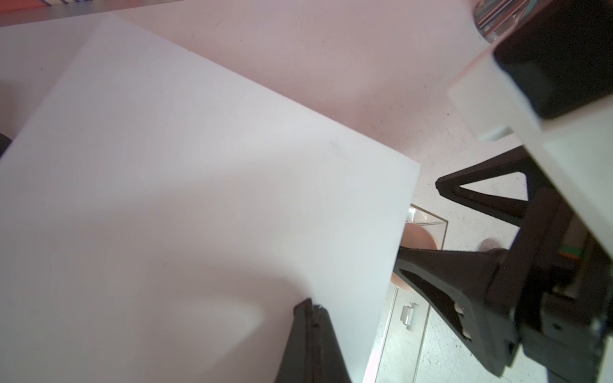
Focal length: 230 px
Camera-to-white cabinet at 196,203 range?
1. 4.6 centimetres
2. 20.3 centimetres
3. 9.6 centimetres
3.
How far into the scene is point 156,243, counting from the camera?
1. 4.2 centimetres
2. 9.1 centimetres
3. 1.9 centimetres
2.
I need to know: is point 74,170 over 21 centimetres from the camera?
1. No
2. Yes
1.
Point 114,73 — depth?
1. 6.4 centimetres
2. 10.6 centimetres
2.
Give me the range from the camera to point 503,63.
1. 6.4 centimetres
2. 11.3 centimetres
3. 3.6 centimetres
1.
